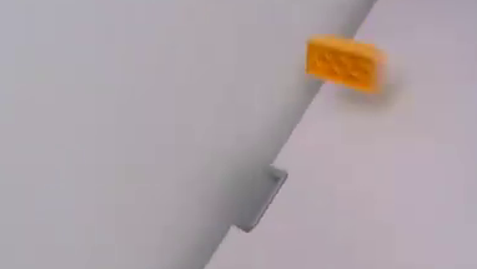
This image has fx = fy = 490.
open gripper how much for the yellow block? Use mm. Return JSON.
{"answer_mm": 39}
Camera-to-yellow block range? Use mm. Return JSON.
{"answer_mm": 426}
